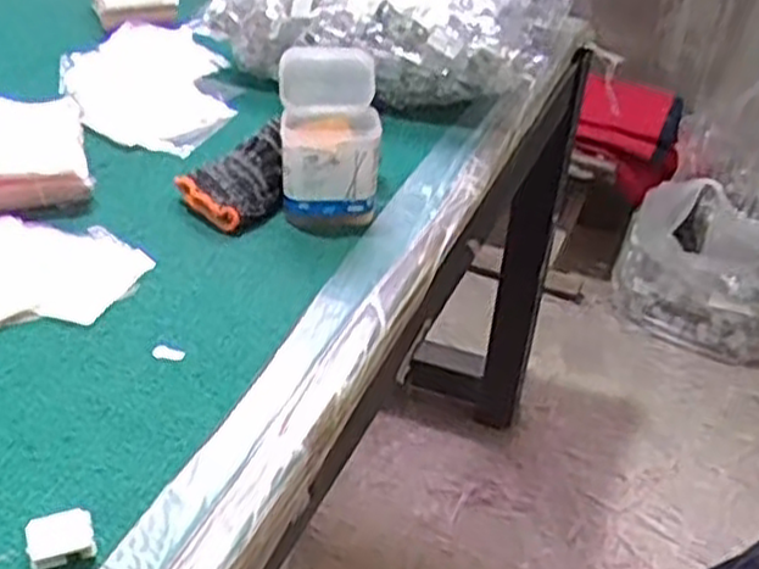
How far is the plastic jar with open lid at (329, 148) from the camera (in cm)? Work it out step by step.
Edges: (329, 46), (329, 228)
Actual size: about 12.5 cm
Apparent size = 228 - 46 = 182 px
Focal length: about 900 px
Distance from the camera = focal length * actual size / apparent size = 900 * 12.5 / 182 = 61.8 cm
